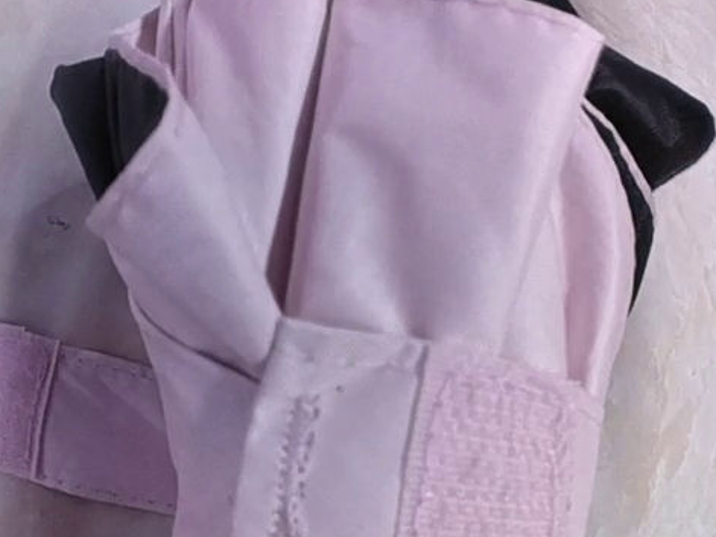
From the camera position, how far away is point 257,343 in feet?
0.196

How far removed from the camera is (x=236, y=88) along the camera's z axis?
0.205 feet

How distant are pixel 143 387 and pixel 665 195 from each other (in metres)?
0.182

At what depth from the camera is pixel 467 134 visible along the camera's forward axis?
6.1 cm

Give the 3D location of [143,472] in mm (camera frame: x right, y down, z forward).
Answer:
(-44, 42, 98)

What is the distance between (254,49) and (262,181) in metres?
0.017

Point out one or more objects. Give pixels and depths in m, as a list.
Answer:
- loose strap [0,405]: 0.091 m

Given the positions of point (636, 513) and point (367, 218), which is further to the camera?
point (636, 513)

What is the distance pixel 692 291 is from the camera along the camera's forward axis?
0.171m

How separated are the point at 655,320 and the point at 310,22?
150 millimetres

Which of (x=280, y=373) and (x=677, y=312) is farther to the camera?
(x=677, y=312)

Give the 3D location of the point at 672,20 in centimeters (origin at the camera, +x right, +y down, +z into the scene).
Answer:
(15.8, -12.4, 21.8)

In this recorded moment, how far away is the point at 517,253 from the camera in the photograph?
61 mm

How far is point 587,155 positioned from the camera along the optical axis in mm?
71

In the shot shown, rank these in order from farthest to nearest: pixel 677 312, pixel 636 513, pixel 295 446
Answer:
pixel 677 312, pixel 636 513, pixel 295 446

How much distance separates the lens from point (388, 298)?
2.37 inches

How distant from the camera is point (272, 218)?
0.063 metres

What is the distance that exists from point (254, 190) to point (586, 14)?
0.187m
